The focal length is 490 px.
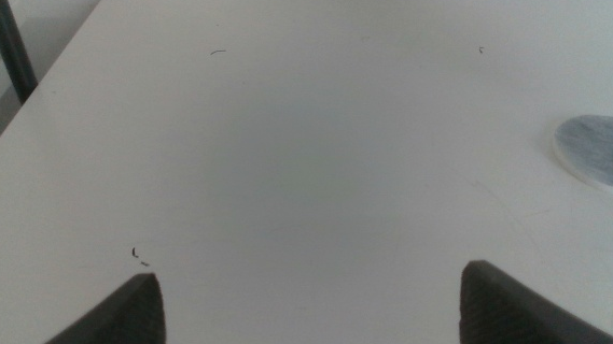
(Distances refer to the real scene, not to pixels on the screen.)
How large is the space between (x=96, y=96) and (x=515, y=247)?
0.333 m

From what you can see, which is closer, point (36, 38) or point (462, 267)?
point (462, 267)

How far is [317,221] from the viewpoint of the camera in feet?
0.972

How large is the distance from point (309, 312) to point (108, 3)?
466 millimetres

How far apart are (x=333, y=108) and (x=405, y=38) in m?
0.156

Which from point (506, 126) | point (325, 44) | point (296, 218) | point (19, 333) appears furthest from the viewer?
point (325, 44)

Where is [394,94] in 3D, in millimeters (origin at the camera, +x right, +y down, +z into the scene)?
(74, -66, 414)

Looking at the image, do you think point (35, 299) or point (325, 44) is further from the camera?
point (325, 44)

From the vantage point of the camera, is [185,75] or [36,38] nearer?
[185,75]

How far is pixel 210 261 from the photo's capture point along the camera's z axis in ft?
0.889

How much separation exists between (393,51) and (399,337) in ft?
1.026

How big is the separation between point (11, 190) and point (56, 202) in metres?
0.034

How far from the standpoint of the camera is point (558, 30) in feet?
1.709

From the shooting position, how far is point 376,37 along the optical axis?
0.500 meters

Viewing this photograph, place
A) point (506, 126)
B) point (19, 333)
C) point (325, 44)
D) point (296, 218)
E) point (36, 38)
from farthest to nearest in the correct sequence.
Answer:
point (36, 38) > point (325, 44) > point (506, 126) > point (296, 218) > point (19, 333)

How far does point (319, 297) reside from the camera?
10.02 inches

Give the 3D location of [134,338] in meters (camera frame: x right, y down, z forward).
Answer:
(-0.035, 0.034, 0.099)

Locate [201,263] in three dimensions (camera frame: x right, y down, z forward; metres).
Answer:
(-0.058, 0.051, 0.269)

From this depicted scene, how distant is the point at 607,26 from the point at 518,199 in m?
0.337

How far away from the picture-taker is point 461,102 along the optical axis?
406 mm

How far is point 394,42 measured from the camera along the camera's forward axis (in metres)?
0.492

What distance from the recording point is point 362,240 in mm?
286

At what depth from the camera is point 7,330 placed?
0.767ft
